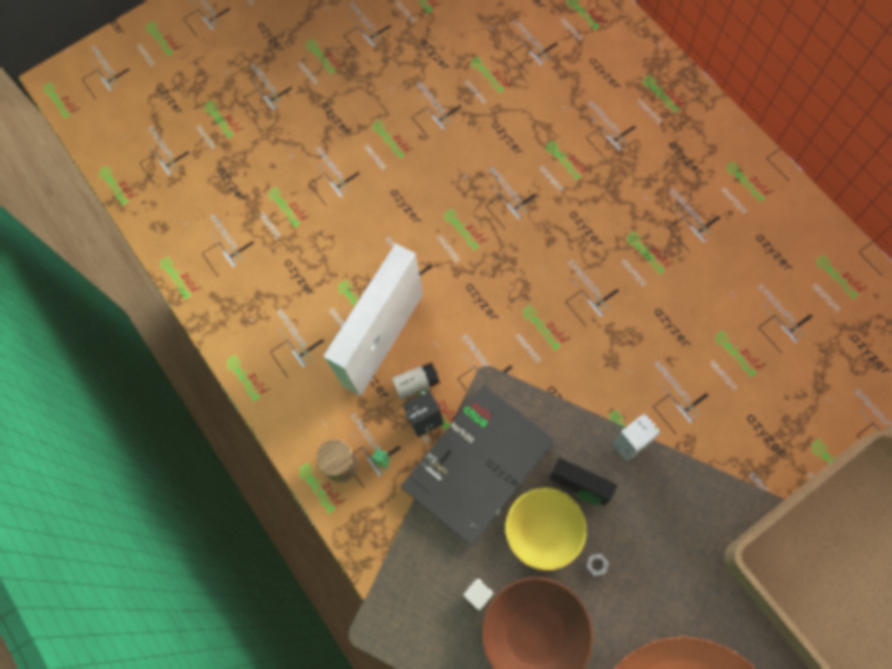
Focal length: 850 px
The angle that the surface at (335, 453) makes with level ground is 0°.
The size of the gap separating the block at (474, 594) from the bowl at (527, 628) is 1 centimeter.
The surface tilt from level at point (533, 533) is 2°.
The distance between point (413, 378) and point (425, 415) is 9 centimeters.
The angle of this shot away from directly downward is 18°.
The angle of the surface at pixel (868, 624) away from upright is 90°.
